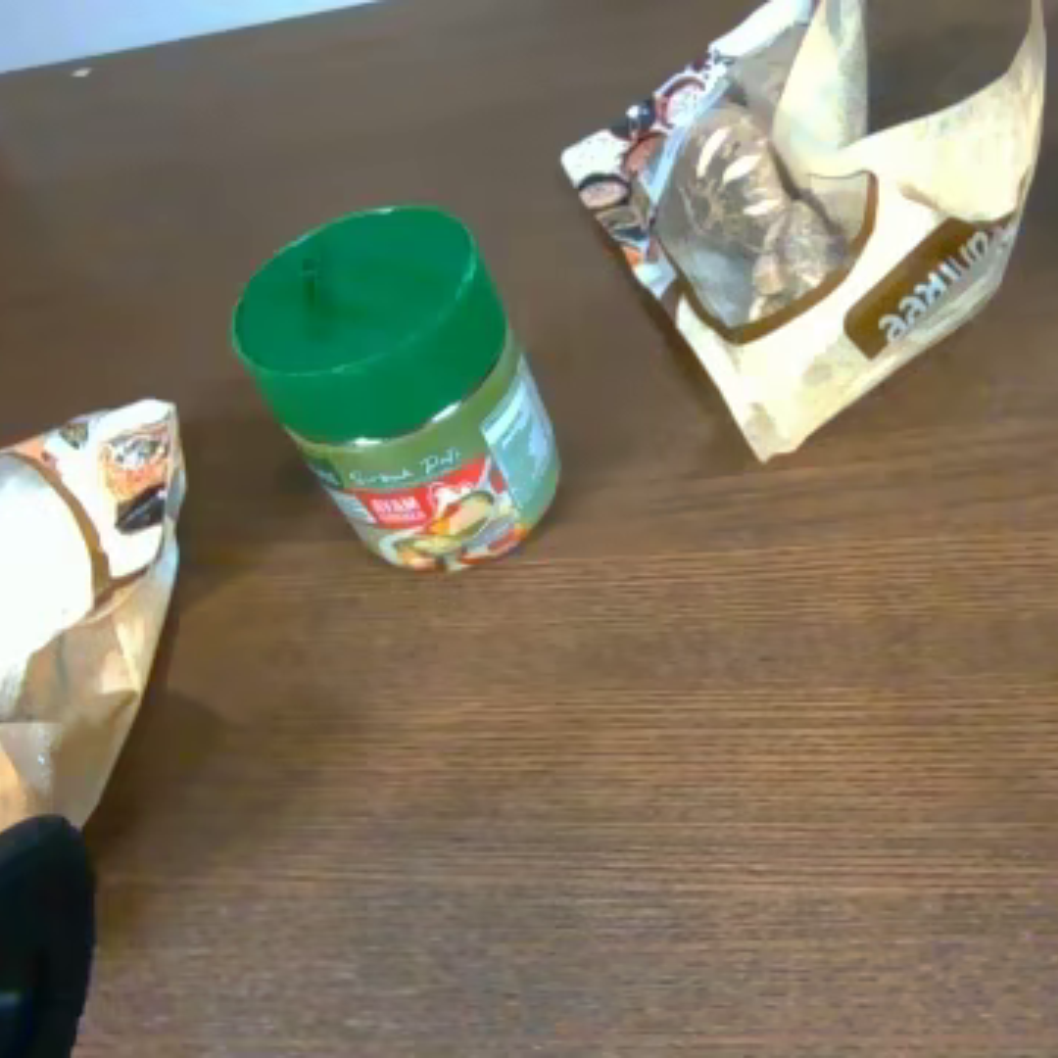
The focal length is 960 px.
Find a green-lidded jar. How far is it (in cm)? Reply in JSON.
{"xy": [392, 386], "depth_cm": 22.7}
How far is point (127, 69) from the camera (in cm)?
58.6
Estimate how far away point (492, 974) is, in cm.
21.3
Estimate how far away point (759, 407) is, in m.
0.288
